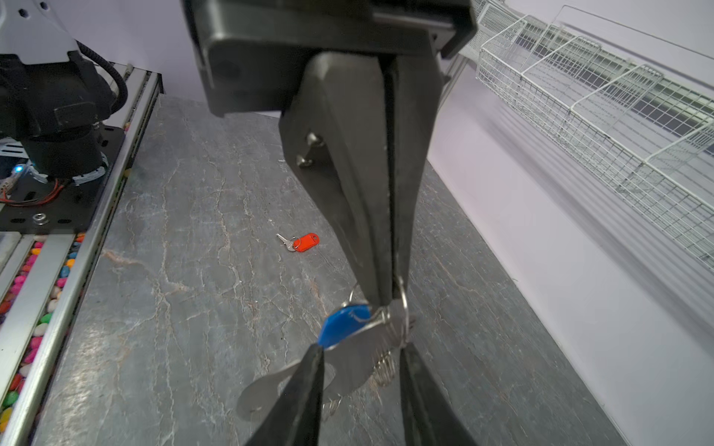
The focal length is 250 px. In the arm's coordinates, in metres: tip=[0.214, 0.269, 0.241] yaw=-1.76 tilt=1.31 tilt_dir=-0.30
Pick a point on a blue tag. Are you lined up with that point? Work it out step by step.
Blue tag: pixel (348, 319)
Where the gripper would land if it went straight down: (269, 445)
Offset right in the picture ≈ -0.003 m
Offset up in the picture ≈ 0.015 m
Picture right, in the arm's axes = (cos(yaw), sin(yaw)) = (cos(-1.76), sin(-1.76)) = (-0.188, -0.982)
Picture up, in the arm's axes = (-sin(yaw), cos(yaw)) = (0.982, -0.188)
Move = offset right · picture right + offset up · picture up = -0.003 · (-0.188, -0.982) + 0.015 · (0.982, -0.188) = (0.015, 0.000) m
Target = tip + move = (0.214, 0.269) + (0.015, 0.000) = (0.229, 0.269) m
Distance to move = √(0.015² + 0.000²) = 0.015 m
Lined up (within 0.02 m)? 0.015 < 0.02, so yes
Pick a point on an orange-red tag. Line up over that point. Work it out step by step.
Orange-red tag: pixel (308, 240)
Where the gripper would land if it went straight down: (269, 445)
Offset right in the picture ≈ 0.003 m
Offset up in the picture ≈ 0.241 m
Picture right, in the arm's axes = (cos(yaw), sin(yaw)) = (cos(-1.76), sin(-1.76)) = (-0.188, -0.982)
Picture up, in the arm's axes = (-sin(yaw), cos(yaw)) = (0.982, -0.188)
Move = offset right · picture right + offset up · picture up = 0.003 · (-0.188, -0.982) + 0.241 · (0.982, -0.188) = (0.236, -0.048) m
Target = tip + move = (0.214, 0.269) + (0.236, -0.048) = (0.450, 0.221) m
Distance to move = √(0.236² + (-0.048)²) = 0.241 m
Lined up before moving (within 0.02 m)? 0.241 ≥ 0.02, so no
